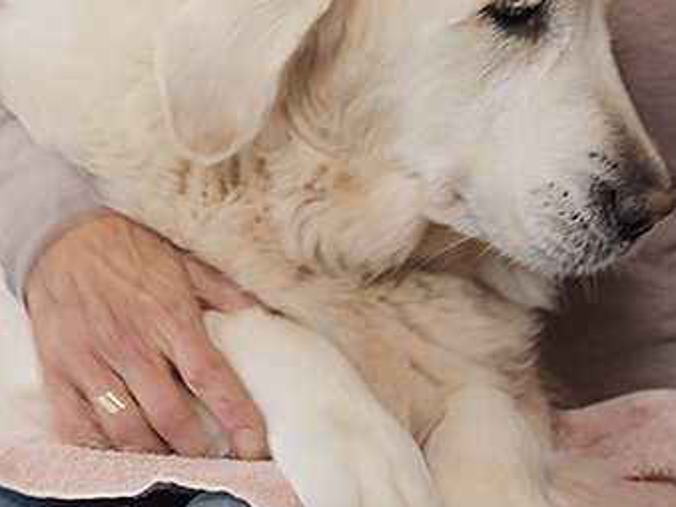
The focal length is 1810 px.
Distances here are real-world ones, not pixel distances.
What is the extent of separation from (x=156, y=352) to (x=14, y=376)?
18 centimetres

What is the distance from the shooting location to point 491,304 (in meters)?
1.48

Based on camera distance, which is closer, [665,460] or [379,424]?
[379,424]

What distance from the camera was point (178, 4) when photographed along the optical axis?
130 cm

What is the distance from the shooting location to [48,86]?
4.65ft

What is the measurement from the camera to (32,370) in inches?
55.8

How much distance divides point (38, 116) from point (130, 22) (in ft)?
0.39

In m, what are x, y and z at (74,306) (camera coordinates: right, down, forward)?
(-0.20, 0.04, 1.35)

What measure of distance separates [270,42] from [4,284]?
1.20 ft

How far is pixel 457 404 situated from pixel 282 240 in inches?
7.1

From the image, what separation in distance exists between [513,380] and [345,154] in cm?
25

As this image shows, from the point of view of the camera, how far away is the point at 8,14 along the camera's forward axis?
4.98 feet

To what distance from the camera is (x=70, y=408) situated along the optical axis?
135 cm

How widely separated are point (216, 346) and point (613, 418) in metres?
0.41

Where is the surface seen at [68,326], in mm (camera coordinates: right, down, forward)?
(-202, 55, 1352)

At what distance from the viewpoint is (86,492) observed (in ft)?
3.99

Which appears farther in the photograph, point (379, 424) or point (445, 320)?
point (445, 320)

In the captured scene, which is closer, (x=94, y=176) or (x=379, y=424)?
(x=379, y=424)

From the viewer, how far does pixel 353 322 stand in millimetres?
1392

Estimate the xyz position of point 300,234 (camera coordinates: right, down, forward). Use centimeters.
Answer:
(-3, -1, 137)

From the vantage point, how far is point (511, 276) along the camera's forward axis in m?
1.48
